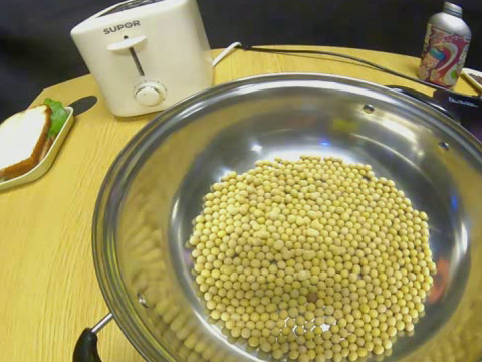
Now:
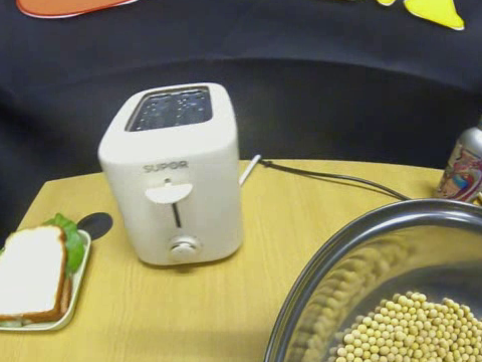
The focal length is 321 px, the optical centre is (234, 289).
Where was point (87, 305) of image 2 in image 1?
[64, 157]
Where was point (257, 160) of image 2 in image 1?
[235, 46]
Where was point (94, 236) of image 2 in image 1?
[78, 110]
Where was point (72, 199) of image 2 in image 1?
[65, 94]
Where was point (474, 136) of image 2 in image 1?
[441, 17]
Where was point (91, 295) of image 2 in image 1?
[69, 150]
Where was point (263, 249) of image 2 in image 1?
hidden
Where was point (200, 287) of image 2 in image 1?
hidden
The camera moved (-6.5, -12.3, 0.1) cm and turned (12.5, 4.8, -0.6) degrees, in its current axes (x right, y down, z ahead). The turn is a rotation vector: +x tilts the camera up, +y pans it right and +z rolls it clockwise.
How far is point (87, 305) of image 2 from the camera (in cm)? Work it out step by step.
Match in image 1: (64, 157)
Lens distortion: too large to triangulate
Depth ≈ 31.8 cm
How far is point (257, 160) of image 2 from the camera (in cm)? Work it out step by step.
Match in image 1: (235, 46)
Lens distortion: too large to triangulate
Depth ≈ 47.4 cm
